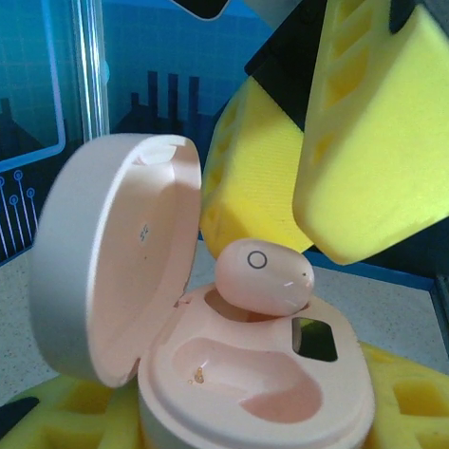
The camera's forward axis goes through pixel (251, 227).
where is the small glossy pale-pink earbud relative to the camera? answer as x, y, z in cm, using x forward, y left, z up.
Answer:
(7.6, -0.2, -1.0)
